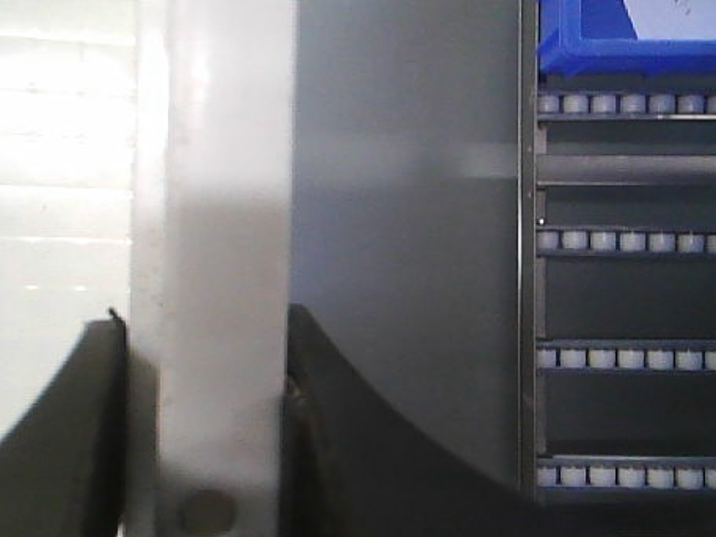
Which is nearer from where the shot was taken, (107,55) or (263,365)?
(263,365)

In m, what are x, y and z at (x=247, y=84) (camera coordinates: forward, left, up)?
(0.091, 0.013, 0.022)

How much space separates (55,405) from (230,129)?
3.8 cm

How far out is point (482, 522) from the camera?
0.207ft

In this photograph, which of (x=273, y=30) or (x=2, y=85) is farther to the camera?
(x=2, y=85)

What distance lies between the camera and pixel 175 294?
90 millimetres

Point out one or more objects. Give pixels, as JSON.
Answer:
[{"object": "shelf", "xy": [680, 167]}, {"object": "blue bin", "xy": [672, 54]}]

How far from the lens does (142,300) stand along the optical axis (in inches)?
3.95

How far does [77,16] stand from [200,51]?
0.223m

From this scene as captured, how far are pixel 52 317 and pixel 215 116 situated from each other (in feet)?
0.731

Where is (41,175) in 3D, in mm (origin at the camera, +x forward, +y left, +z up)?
(287, 118, 35)

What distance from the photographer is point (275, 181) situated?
92 mm

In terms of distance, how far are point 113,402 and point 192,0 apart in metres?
0.049

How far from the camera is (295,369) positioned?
97 mm

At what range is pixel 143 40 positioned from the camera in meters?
0.094

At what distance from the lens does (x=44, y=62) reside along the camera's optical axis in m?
0.285

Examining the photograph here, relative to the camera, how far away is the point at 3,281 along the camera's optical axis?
28.6 centimetres

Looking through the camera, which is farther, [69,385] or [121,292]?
[121,292]
